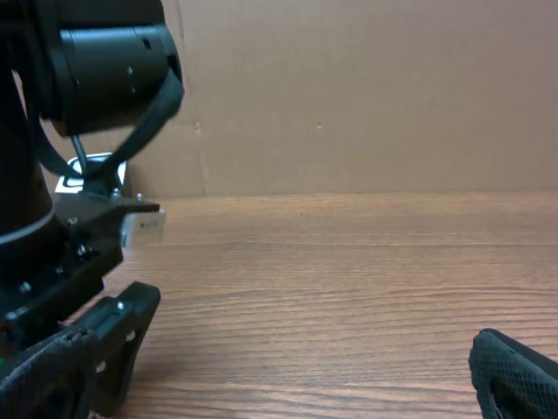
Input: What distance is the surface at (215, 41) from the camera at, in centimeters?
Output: Maybe 54.7cm.
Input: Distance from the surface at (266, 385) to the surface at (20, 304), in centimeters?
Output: Close to 19.7cm.
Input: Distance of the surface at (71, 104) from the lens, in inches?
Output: The camera is 6.5in from the surface at (71, 104).
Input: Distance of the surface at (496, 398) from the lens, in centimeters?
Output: About 8.4cm from the camera.
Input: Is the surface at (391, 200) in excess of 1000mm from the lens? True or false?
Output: false
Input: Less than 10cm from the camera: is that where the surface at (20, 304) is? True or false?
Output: false
